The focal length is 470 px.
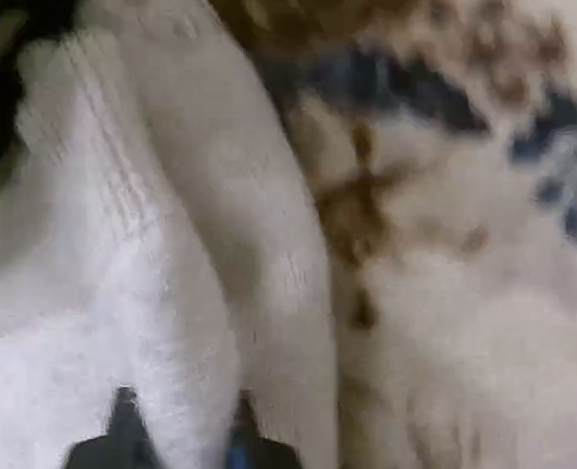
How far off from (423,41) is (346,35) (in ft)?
0.094

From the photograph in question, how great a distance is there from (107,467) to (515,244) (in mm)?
130

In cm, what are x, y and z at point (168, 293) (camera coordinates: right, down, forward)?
(-2.7, 1.3, 10.0)

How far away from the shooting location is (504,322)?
13.7 cm

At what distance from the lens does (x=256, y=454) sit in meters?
0.088

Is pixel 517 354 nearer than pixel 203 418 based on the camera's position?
No

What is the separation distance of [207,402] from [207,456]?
0.49 inches

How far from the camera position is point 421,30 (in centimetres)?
14.8

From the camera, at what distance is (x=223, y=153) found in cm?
13.2

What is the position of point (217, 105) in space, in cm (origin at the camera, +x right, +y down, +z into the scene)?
(-2.0, -4.0, 13.7)

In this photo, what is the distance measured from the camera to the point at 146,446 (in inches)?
3.58

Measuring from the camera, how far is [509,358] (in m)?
0.135

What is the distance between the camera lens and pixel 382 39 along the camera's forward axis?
0.154 meters

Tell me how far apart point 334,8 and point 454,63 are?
49 millimetres

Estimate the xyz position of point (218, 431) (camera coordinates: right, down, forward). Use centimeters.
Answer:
(-1.4, 4.4, 9.6)

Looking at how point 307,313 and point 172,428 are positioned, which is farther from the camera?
point 307,313

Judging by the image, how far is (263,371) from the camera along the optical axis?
0.119m

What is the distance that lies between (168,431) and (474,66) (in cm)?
14.3

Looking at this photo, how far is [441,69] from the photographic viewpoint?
146 millimetres

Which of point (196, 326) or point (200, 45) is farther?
point (200, 45)
